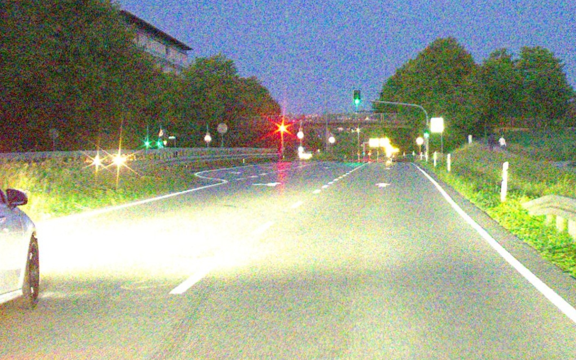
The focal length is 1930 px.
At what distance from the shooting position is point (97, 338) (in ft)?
47.7

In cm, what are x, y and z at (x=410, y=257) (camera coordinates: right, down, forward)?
(158, 98, 2489)

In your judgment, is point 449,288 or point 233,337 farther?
point 449,288

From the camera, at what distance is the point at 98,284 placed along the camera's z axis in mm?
19408

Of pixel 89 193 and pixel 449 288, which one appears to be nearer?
pixel 449 288

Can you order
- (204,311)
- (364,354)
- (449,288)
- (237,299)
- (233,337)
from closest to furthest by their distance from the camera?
1. (364,354)
2. (233,337)
3. (204,311)
4. (237,299)
5. (449,288)

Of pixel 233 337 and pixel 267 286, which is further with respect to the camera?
pixel 267 286

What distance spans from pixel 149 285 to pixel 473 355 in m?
6.57

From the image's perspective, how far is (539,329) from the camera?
15.3 metres

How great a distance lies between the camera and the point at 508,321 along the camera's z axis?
52.7 ft

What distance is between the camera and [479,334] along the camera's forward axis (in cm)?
1492

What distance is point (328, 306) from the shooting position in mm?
17341

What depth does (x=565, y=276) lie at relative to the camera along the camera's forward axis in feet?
69.3

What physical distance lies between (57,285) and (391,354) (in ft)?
21.7

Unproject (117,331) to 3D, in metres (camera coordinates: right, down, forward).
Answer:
(-1.31, 1.16, 14.99)

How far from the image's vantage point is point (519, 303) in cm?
1777

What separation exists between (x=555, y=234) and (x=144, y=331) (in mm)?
16144

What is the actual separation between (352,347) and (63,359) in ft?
7.03

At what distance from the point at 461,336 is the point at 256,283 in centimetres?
527

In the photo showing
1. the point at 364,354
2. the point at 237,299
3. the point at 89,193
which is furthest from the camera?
the point at 89,193

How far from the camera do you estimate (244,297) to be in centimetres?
1813

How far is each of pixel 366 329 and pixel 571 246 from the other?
12294 millimetres

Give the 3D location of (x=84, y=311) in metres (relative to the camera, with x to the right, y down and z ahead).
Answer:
(-1.74, 1.12, 16.68)
